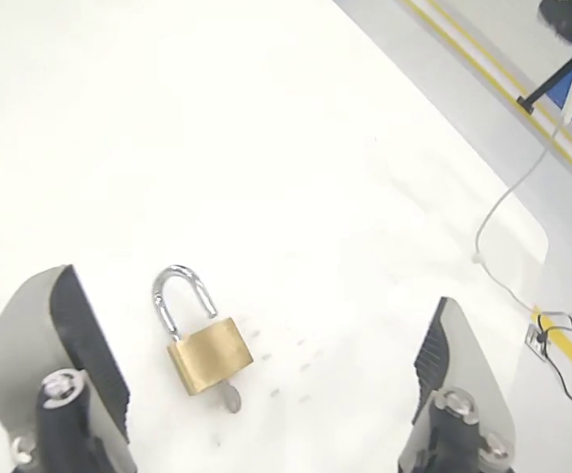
1. Which has the larger depth value, the point at (346, 93) or the point at (269, 340)?
point at (346, 93)
2. What's the range from the camera to the point at (443, 347)? (Unit: centimetres) Leave out the unit.
10.5
3. How far apart are the point at (72, 120) and the point at (156, 297) in real space, point to point? (Unit: centimetres) Leave out the unit.
14.9
